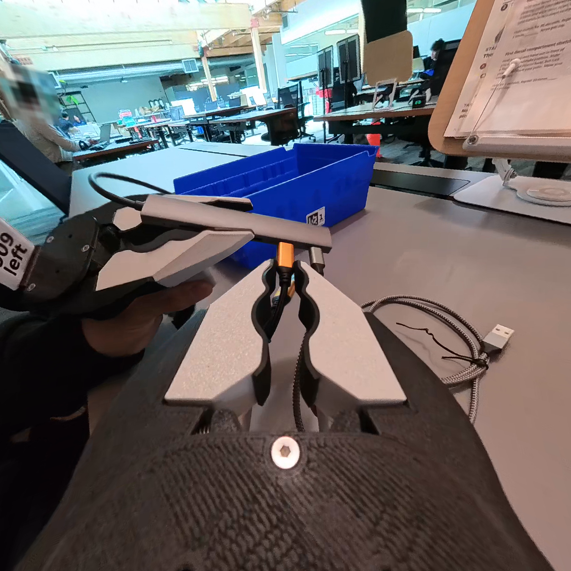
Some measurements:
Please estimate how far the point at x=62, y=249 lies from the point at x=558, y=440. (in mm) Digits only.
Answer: 346
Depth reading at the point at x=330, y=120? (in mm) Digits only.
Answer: 1952
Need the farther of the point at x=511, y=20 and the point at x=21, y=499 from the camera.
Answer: point at x=511, y=20
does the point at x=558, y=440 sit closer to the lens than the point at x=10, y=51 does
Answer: Yep.
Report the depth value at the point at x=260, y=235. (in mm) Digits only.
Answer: 154
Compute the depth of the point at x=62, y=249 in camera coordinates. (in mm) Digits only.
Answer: 167
